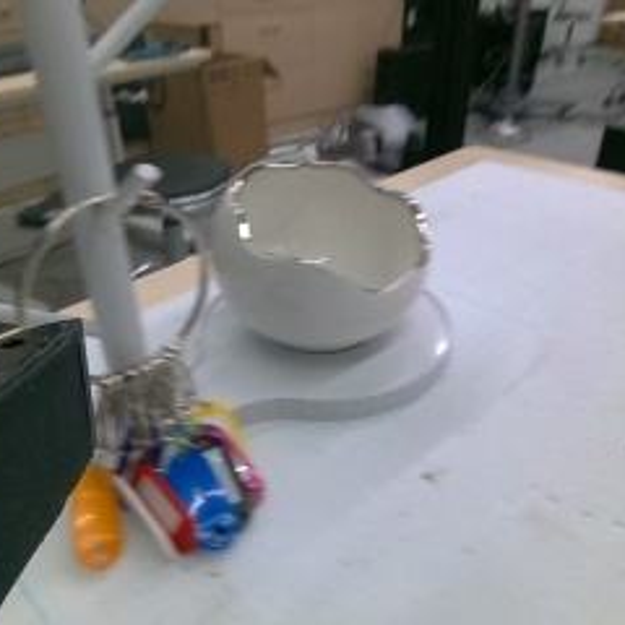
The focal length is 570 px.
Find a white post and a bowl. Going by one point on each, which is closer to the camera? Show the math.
White post: pixel (123, 332), depth: about 25.7 cm
Bowl: pixel (319, 238), depth: about 39.8 cm
Depths: 25.7 < 39.8
Closer: white post
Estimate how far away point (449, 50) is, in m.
1.465
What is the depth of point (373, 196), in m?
0.388
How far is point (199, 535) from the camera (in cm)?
24.8
